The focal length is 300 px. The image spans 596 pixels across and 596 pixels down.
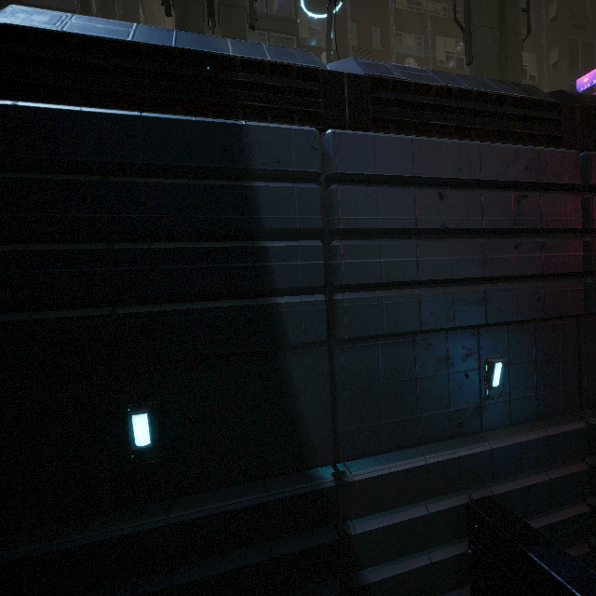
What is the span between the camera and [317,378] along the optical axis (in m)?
5.23

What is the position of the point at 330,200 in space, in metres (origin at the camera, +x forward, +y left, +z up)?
(5.09, -0.55, 1.66)

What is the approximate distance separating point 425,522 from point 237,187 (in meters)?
6.86

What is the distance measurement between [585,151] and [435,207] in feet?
14.0

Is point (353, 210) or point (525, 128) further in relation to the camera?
point (525, 128)

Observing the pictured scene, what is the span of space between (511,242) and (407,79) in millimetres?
3929

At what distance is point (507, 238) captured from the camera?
239 inches

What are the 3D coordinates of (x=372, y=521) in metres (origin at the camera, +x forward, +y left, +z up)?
(5.38, -1.34, -4.04)

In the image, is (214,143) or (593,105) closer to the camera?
(214,143)

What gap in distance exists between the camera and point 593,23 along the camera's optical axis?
19859mm

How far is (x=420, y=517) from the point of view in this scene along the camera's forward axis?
5.55m

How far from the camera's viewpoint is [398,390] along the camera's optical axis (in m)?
5.64

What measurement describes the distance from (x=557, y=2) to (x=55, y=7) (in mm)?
29398

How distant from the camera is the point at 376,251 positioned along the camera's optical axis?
525 cm

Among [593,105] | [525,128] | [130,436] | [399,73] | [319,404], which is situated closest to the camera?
[130,436]

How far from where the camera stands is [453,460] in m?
5.72

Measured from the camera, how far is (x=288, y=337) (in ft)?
16.0

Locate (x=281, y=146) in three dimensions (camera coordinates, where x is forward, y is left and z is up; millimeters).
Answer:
(4805, 263, 2440)

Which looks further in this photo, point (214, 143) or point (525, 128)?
point (525, 128)

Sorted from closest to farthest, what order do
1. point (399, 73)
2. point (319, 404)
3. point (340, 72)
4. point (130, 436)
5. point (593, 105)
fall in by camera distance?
1. point (130, 436)
2. point (319, 404)
3. point (340, 72)
4. point (399, 73)
5. point (593, 105)

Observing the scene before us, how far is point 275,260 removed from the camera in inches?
189

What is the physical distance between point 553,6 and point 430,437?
30004mm

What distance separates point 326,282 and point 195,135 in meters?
3.04
